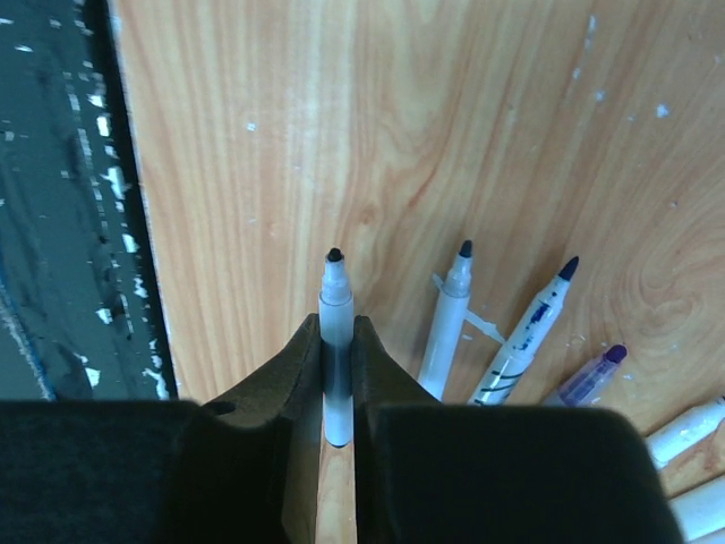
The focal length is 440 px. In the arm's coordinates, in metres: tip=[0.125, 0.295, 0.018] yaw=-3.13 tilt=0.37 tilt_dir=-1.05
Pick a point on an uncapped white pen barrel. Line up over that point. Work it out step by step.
Uncapped white pen barrel: pixel (335, 297)
Spot straight below the gripper: (343, 318)
Error right in the picture ≈ 0.003 m
Error up in the picture ≈ 0.024 m
Picture right, in the arm's axes = (cos(yaw), sin(yaw)) = (cos(-3.13), sin(-3.13)) = (-1.000, -0.012)
Picture up, in the arm's axes = (-sin(yaw), cos(yaw)) = (0.012, -1.000)
Move = error right × picture right + error up × picture up = 0.003 × (-1.000, -0.012) + 0.024 × (0.012, -1.000) = (-0.003, -0.024) m
Goal = tip + move = (0.125, 0.295) + (-0.003, -0.024) = (0.122, 0.271) m
Length of the move = √((-0.003)² + (-0.024)²) = 0.024 m
Lined up to begin with (within 0.02 m)? 0.024 ≥ 0.02, so no
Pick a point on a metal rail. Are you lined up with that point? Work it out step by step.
Metal rail: pixel (57, 227)
Spot straight below the gripper: (343, 318)
Error right in the picture ≈ -0.106 m
Error up in the picture ≈ 0.024 m
Picture right, in the arm's axes = (cos(yaw), sin(yaw)) = (cos(-3.13), sin(-3.13)) = (-1.000, -0.012)
Picture up, in the arm's axes = (-sin(yaw), cos(yaw)) = (0.012, -1.000)
Move = error right × picture right + error up × picture up = -0.106 × (-1.000, -0.012) + 0.024 × (0.012, -1.000) = (0.106, -0.023) m
Goal = tip + move = (0.125, 0.295) + (0.106, -0.023) = (0.231, 0.272) m
Length of the move = √(0.106² + (-0.023)²) = 0.108 m
Lined up (within 0.02 m)? 0.108 ≥ 0.02, so no
